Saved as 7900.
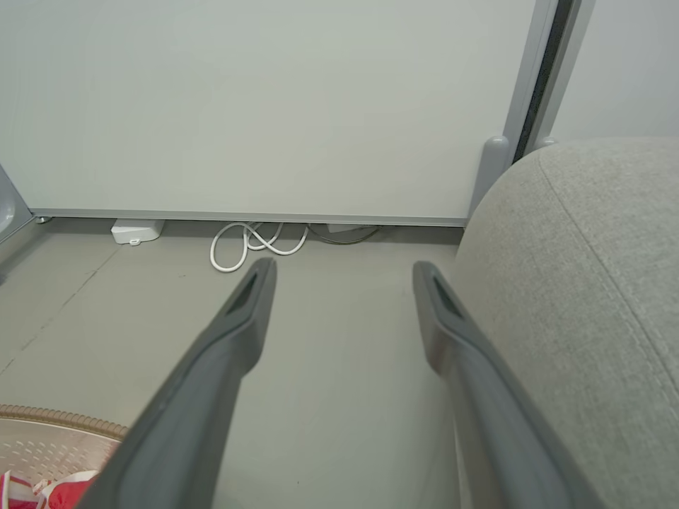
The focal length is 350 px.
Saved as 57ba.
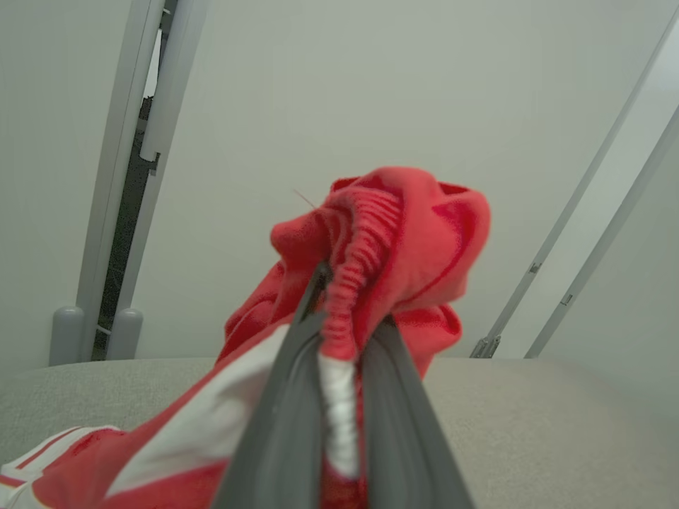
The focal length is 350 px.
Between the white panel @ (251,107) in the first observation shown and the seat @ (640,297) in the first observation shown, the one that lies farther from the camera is the white panel.
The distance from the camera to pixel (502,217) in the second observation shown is 86 cm.
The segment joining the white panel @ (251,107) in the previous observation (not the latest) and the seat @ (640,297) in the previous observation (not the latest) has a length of 55 cm.
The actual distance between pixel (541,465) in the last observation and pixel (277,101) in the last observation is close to 57 cm.
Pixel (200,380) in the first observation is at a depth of 7 cm.
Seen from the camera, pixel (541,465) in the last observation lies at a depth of 37 cm.
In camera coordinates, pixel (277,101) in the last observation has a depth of 50 cm.
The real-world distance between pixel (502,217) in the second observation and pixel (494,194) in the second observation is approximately 9 cm.
